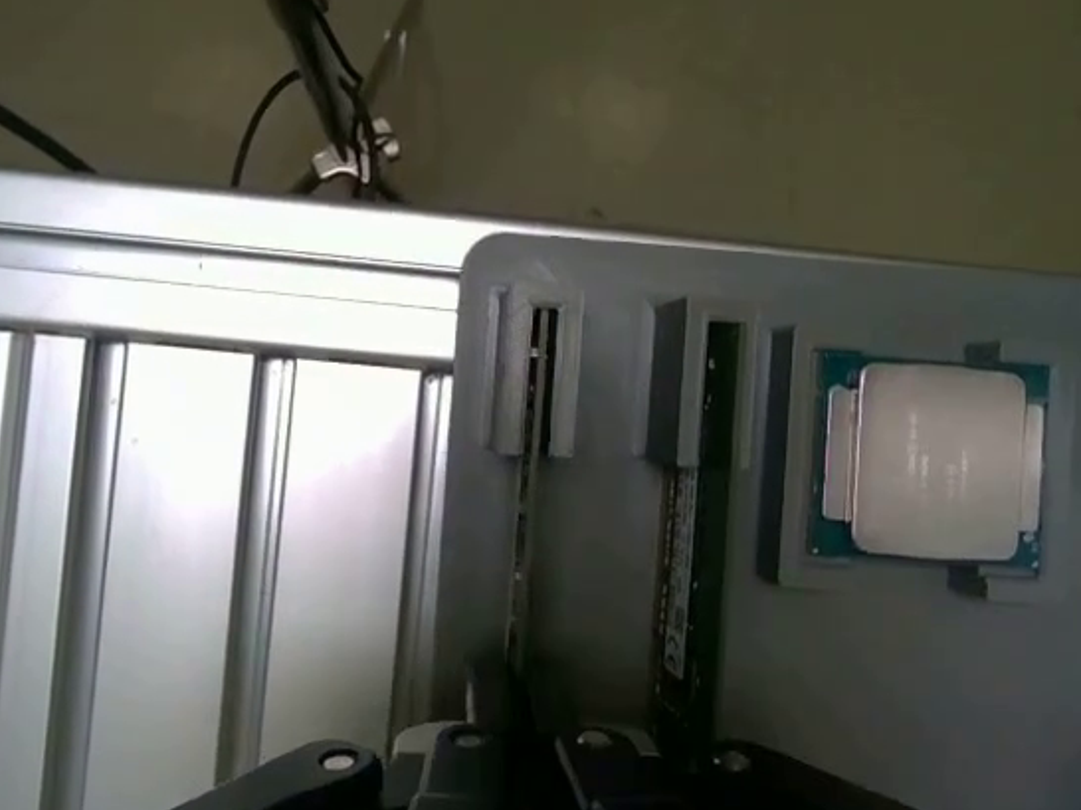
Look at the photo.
Operator: how wide would u say the processor near (943,458) is
Robot: Around 0.052 m, I'd say.
Operator: What is the true 3D distance from the slatted table near (159,496) to the grey holder near (612,557)?
Robot: Roughly 0.107 m in a straight line.
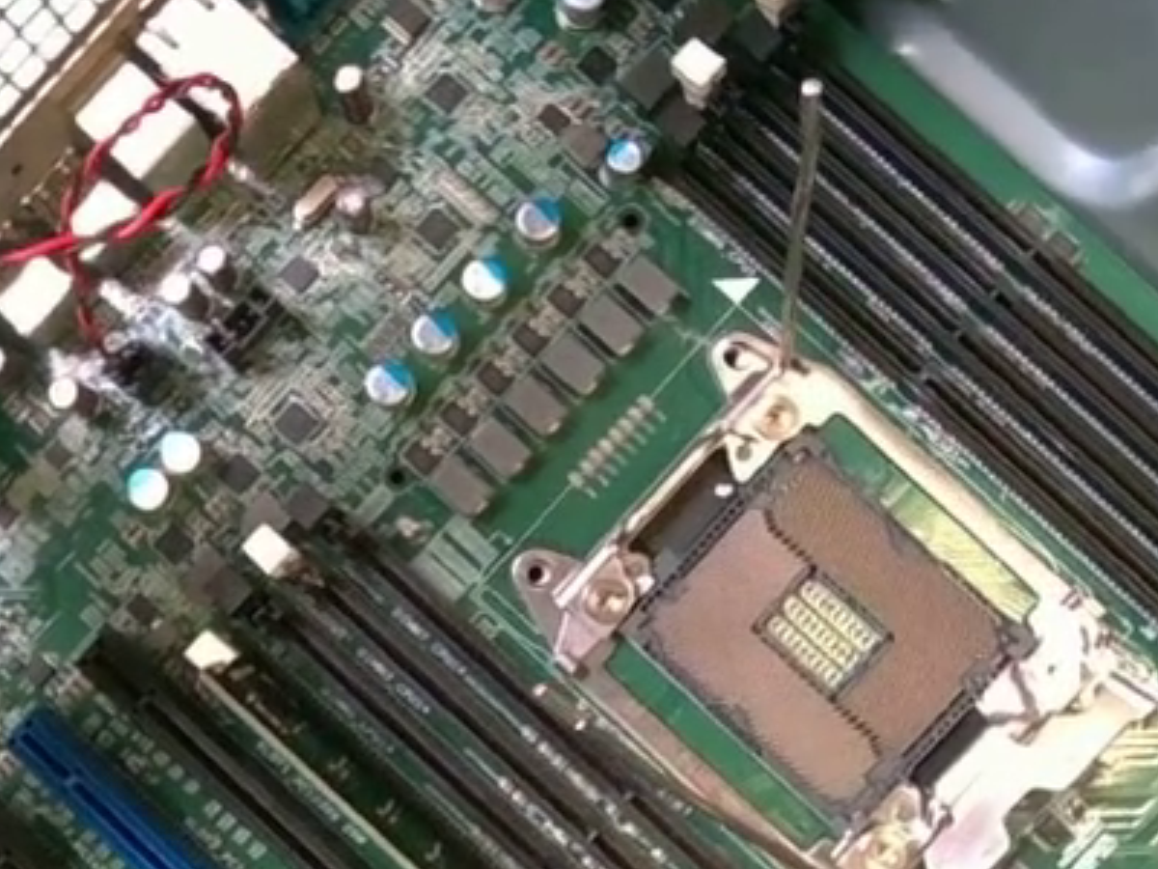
Operator: how wide would u say the empty CPU socket near (829,641) is
Robot: Around 0.068 m, I'd say.
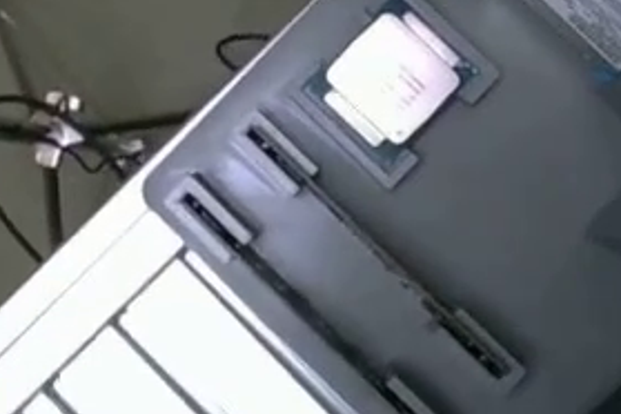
Operator: how wide would u say the processor chip near (395,79) is
Robot: Around 0.044 m, I'd say.
